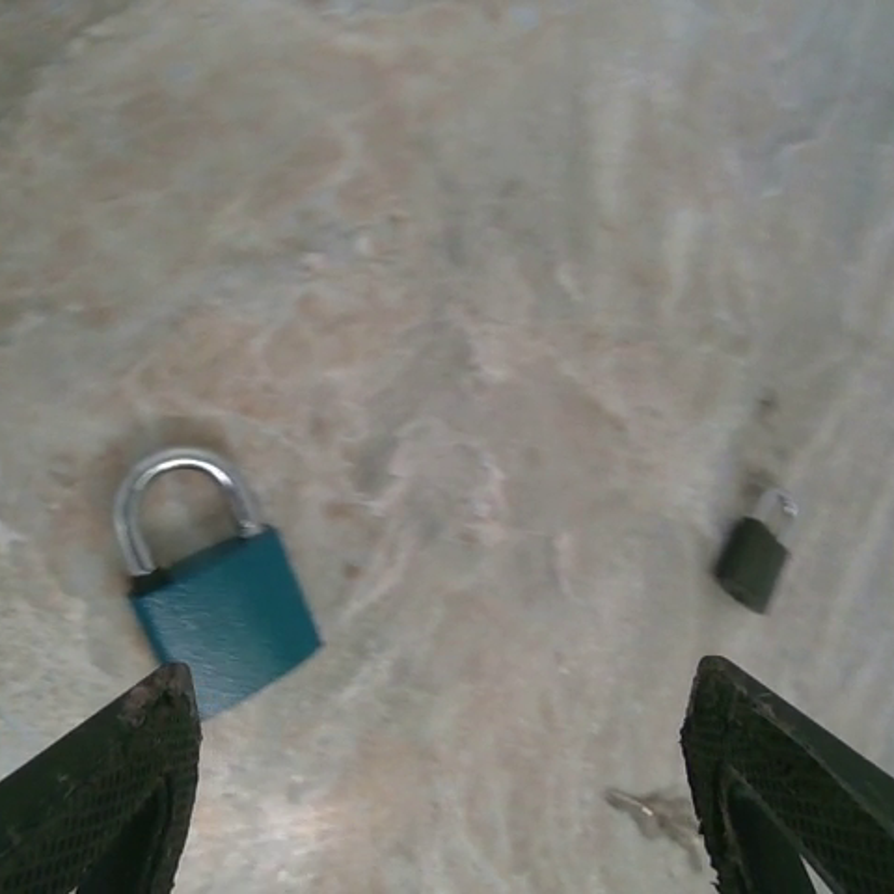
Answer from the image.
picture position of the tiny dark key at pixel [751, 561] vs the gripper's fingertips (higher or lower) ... higher
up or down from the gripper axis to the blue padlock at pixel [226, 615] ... down
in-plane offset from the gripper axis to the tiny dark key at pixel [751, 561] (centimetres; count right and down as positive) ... [12.5, 9.9]
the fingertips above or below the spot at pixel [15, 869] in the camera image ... above
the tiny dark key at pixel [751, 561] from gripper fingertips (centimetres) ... 23.2
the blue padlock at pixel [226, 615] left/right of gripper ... left
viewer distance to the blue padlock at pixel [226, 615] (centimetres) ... 16.9
